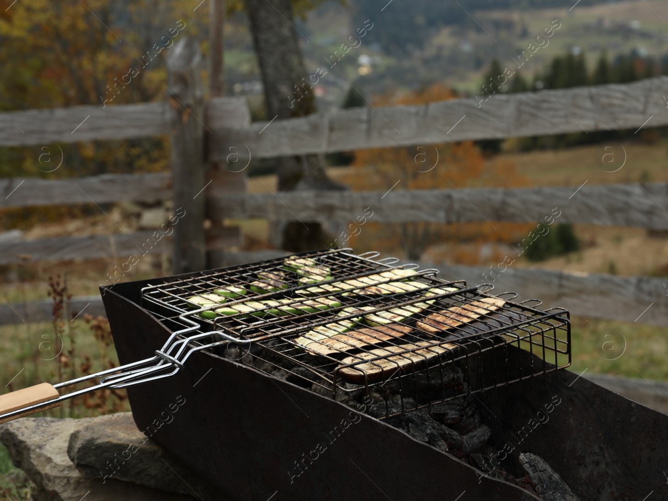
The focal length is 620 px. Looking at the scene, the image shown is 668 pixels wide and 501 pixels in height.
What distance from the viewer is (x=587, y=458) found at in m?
2.03

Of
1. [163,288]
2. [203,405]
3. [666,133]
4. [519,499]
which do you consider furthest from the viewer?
[666,133]

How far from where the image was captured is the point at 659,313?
11.9 feet

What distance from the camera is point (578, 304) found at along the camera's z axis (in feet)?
12.7

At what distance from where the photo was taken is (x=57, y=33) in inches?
511

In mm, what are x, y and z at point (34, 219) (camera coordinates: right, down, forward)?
(-6607, -683, 13638)

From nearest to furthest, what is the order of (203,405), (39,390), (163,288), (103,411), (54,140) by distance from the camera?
(39,390) < (203,405) < (163,288) < (103,411) < (54,140)

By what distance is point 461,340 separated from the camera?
2.00 m

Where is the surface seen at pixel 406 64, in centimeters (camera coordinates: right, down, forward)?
(219, -564, 1886)

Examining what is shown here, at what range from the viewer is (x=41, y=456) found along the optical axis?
2.74 meters

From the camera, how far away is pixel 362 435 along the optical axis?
5.38 ft

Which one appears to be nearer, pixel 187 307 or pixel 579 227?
pixel 187 307

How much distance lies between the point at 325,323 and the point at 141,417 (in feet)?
3.39

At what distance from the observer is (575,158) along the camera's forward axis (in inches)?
741

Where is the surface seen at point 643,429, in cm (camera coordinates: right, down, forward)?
(98, 57, 197)

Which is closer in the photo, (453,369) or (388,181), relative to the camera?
(453,369)

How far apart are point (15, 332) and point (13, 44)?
9771 millimetres

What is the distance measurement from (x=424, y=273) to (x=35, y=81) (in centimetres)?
1330

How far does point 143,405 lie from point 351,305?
97 centimetres

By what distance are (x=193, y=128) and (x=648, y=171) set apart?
53.2 feet

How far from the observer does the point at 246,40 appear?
1356 centimetres

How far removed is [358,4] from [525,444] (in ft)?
54.2

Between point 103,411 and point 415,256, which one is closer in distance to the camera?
point 103,411
